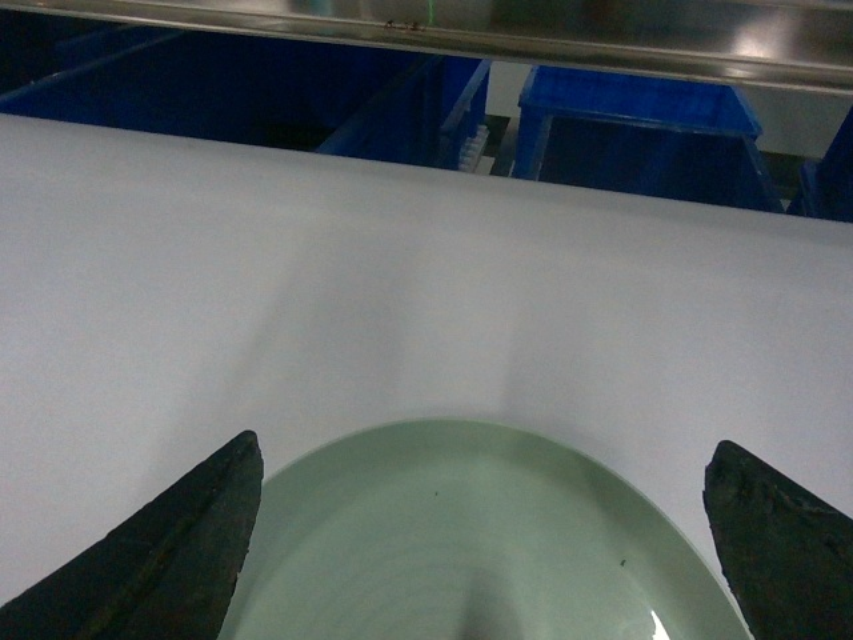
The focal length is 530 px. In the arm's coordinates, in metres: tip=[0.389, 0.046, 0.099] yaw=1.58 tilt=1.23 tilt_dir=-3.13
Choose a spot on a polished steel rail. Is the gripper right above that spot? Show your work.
Polished steel rail: at (664, 27)
Going straight down, the gripper lands at: (464, 589)
Offset right in the image ≈ 0.090 m
Offset up in the image ≈ 0.204 m
Image right, in the arm's axes = (cos(yaw), sin(yaw)) = (cos(1.58), sin(1.58)) = (-0.009, 1.000)
Image up, in the arm's axes = (-sin(yaw), cos(yaw)) = (-1.000, -0.009)
Move = offset right × image right + offset up × image up = 0.090 × (-0.009, 1.000) + 0.204 × (-1.000, -0.009) = (-0.205, 0.088) m
Goal = tip + move = (0.389, 0.046) + (-0.205, 0.088) = (0.184, 0.134) m
Length of the move = √((-0.205)² + 0.088²) = 0.223 m
Lined up (within 0.02 m)? 0.223 ≥ 0.02, so no
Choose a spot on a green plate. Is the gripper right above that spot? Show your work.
Green plate: at (428, 530)
Going straight down, the gripper lands at: (464, 589)
Offset right in the image ≈ -0.012 m
Offset up in the image ≈ 0.019 m
Image right, in the arm's axes = (cos(yaw), sin(yaw)) = (cos(1.58), sin(1.58)) = (-0.009, 1.000)
Image up, in the arm's axes = (-sin(yaw), cos(yaw)) = (-1.000, -0.009)
Move = offset right × image right + offset up × image up = -0.012 × (-0.009, 1.000) + 0.019 × (-1.000, -0.009) = (-0.019, -0.012) m
Goal = tip + move = (0.389, 0.046) + (-0.019, -0.012) = (0.370, 0.034) m
Length of the move = √((-0.019)² + (-0.012)²) = 0.022 m
Lined up (within 0.02 m)? 0.022 ≥ 0.02, so no
